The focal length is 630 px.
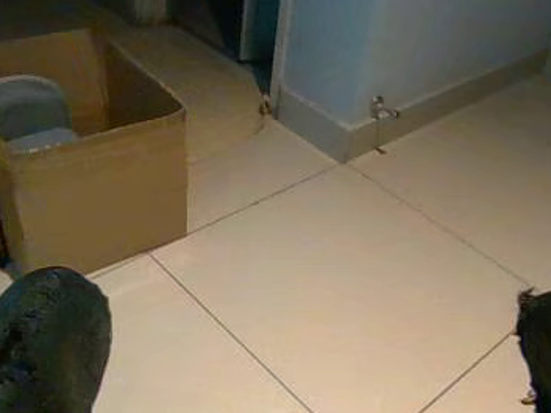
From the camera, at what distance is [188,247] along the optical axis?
1116 millimetres

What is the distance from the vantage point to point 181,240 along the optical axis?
1128 mm

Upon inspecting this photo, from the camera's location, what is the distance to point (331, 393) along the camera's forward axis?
91.1 centimetres

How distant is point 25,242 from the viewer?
0.94 m

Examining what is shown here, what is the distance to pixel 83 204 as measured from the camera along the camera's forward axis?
96.5cm

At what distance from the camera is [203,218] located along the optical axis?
3.864 ft

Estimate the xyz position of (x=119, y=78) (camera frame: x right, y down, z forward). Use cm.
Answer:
(-28.0, -22.8, 115.4)

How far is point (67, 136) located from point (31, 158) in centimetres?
21.7

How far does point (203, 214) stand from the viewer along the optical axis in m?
1.19

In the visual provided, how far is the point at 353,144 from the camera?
1338mm

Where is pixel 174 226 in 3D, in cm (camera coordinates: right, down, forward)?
(-17.6, 3.6, 110.1)

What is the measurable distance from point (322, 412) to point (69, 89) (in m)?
0.74

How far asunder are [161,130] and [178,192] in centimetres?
13.1

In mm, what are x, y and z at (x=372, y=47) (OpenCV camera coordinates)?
(183, -300, 1226)

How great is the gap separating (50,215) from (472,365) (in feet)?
2.23

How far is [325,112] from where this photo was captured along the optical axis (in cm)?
135.1
